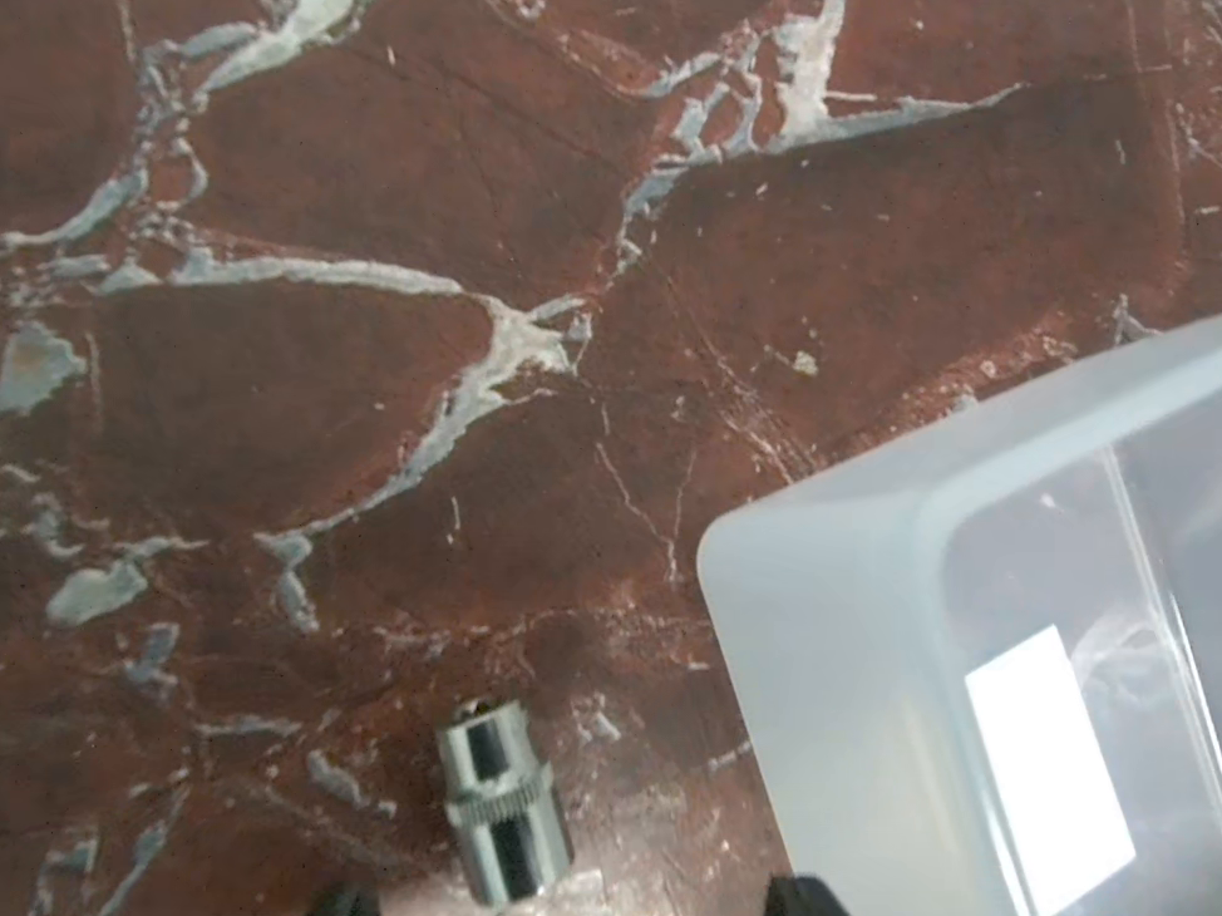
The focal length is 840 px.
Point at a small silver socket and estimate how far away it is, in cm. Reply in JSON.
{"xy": [497, 806], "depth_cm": 13.0}
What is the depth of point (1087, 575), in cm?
16.5
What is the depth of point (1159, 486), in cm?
16.6
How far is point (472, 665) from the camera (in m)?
0.136
